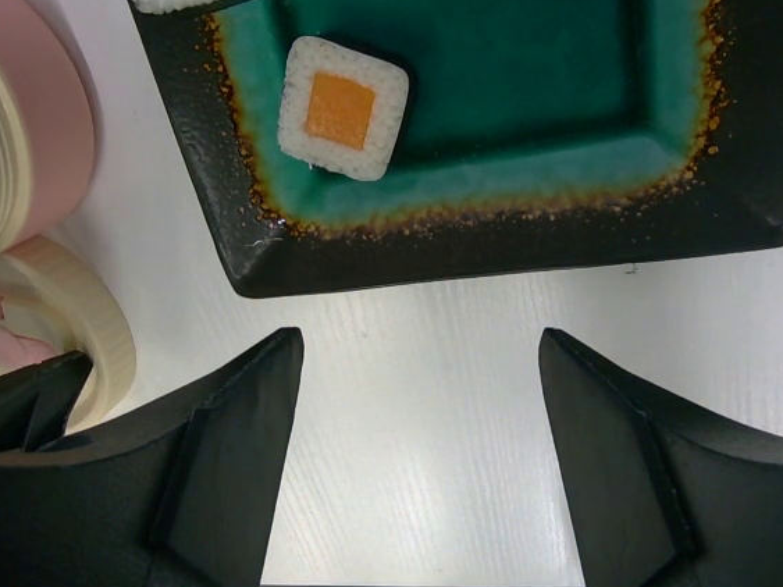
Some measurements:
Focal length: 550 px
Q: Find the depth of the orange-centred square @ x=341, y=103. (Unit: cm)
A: 17.5 cm
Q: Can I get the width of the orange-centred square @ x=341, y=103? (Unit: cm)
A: 2.0 cm
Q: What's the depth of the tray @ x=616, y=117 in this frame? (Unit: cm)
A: 18.2 cm
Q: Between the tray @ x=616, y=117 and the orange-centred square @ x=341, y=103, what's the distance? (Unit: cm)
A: 9.1 cm
